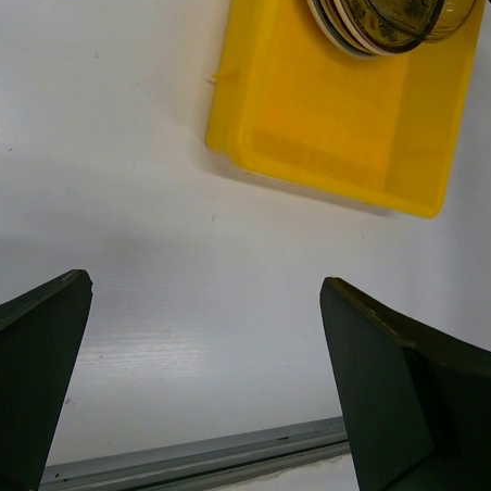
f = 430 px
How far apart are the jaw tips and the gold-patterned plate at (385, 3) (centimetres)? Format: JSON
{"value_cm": 31.6}
